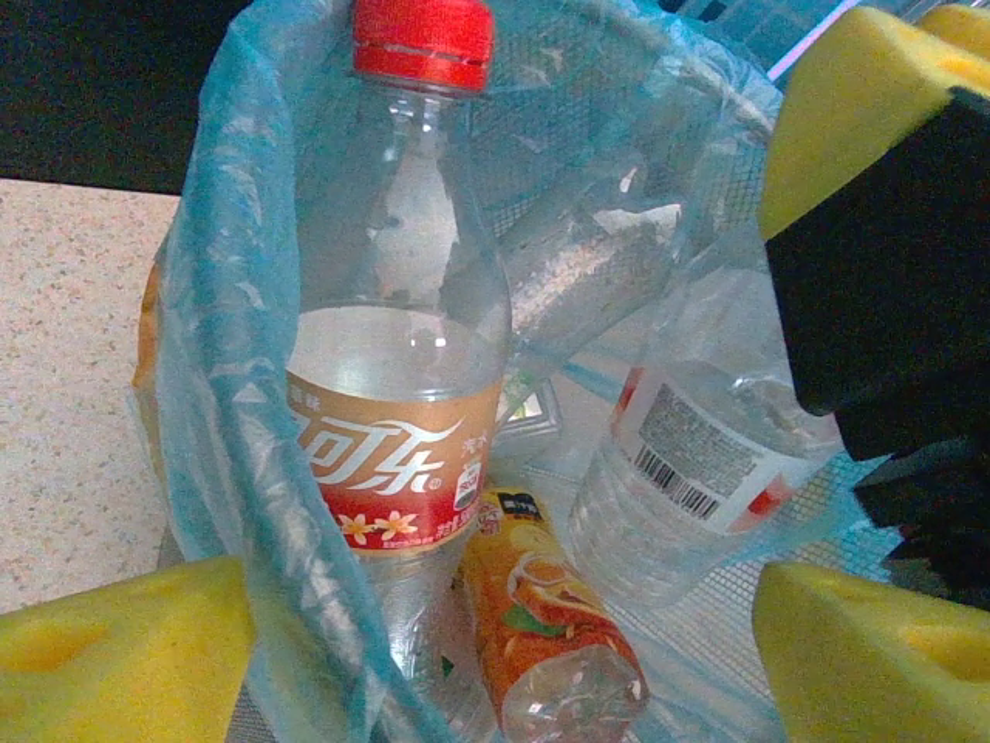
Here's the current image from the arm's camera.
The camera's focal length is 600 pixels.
What horizontal-and-vertical displacement aligns the gripper with the cola bottle near (406, 389)?

left by 23 millimeters, up by 5 millimeters

Would moving the gripper 80 millimeters in its pointing direction leave it still before the cola bottle near (406, 389)? Reply YES or NO.

NO

